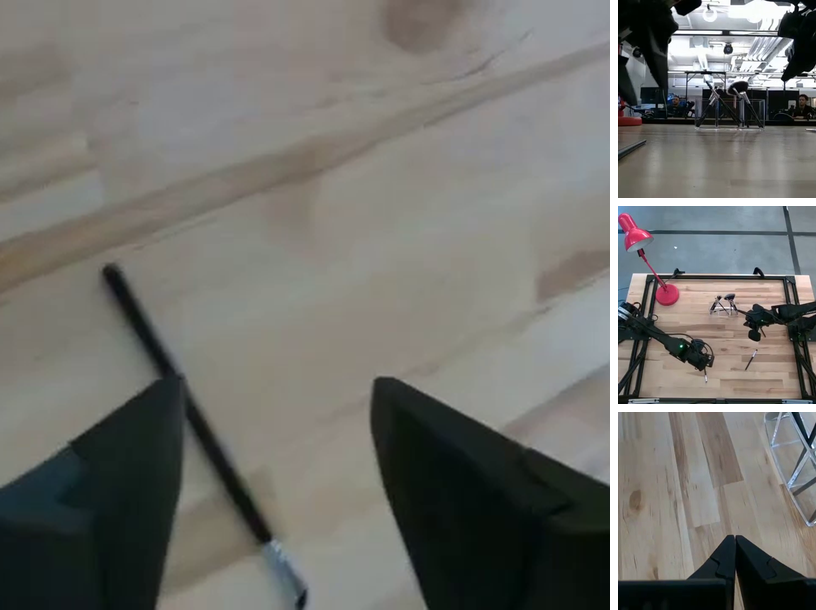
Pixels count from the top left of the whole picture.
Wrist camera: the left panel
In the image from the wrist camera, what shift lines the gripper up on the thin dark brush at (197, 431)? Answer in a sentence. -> The planar move that aligns the end effector with the thin dark brush at (197, 431) is 23 mm left and 36 mm down.
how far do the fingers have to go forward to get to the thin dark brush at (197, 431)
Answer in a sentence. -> In the gripper's forward direction, the gap from the tips to the thin dark brush at (197, 431) measures 48 mm.
